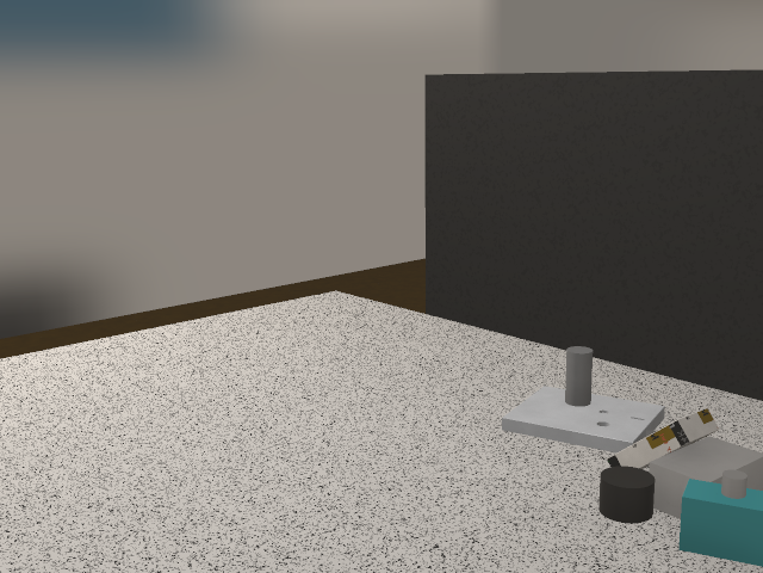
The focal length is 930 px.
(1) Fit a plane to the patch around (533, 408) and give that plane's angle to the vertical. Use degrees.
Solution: 90°
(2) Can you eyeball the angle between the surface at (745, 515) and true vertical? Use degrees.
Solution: 1°
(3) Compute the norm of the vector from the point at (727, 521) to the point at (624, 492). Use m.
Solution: 0.10 m
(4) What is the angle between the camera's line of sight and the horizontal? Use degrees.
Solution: 13°
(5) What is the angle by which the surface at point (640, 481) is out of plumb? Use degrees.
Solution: 88°
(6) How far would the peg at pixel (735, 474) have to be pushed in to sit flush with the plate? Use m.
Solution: 0.02 m
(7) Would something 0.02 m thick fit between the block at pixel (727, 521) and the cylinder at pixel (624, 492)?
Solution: yes
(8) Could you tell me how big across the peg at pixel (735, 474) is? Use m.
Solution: 0.02 m
